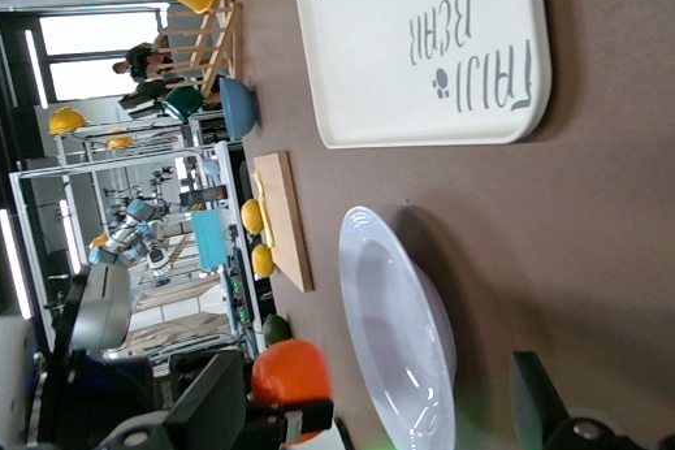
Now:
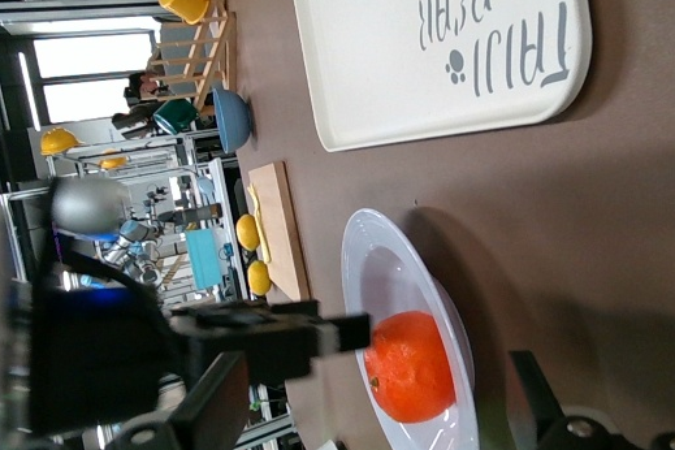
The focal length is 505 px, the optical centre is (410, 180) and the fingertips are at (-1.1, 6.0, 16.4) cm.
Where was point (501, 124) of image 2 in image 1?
[478, 141]
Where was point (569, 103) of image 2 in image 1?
[532, 128]
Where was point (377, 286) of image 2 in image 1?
[371, 276]
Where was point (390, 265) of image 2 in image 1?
[382, 259]
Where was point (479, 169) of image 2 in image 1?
[460, 177]
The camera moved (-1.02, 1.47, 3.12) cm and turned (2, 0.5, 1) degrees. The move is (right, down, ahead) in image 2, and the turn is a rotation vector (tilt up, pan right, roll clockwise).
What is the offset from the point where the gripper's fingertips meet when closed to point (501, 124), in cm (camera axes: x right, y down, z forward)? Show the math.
Match in image 1: (478, 141)
Lens distortion: small
With the camera's turn undone = (478, 141) rotated by (-2, -0.5, -1) degrees = (473, 158)
Parallax in y = 158 - 124 = 34 px
Pixels from centre = 158 - 180 = -22 px
Depth = (focal length × move down - pixels from centre × move ahead) / parallax = (505 × 1.47 - (-22) × 3.12) / 34 = (742.35 - (-68.64)) / 34 = 810.99 / 34 = 23.9 cm
Right of the camera = (x - centre x) × depth / focal length = (501 - 410) × 23.9 / 505 = 4.3 cm
Down from the camera = (y - centre y) × depth / focal length = (124 - 180) × 23.9 / 505 = -2.7 cm
From the fingertips = (right, down, depth) - fingertips = (4.3, -2.7, 23.9) - (-1.1, 6.0, 16.4) = (5.4, -8.7, 7.5) cm
If I closed now, would that point be between the fingertips? no
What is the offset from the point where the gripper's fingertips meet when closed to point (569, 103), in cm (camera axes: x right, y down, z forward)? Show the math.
Match in image 1: (532, 128)
Lens distortion: small
With the camera's turn undone = (532, 128) rotated by (-2, -0.5, -1) degrees = (526, 144)
Parallax in x = 526 - 569 = -43 px
Pixels from centre = 526 - 410 = 116 px
Depth = (focal length × move right - pixels from centre × move ahead) / parallax = (505 × (-1.02) - 116 × 3.12) / (-43) = (-515.1 - 361.92) / (-43) = -877.02 / (-43) = 20.4 cm
Right of the camera = (x - centre x) × depth / focal length = (569 - 410) × 20.4 / 505 = 6.4 cm
Down from the camera = (y - centre y) × depth / focal length = (103 - 180) × 20.4 / 505 = -3.1 cm
From the fingertips = (right, down, depth) - fingertips = (6.4, -3.1, 20.4) - (-1.1, 6.0, 16.4) = (7.5, -9.1, 4.0) cm
If I closed now, would that point be between the fingertips? no
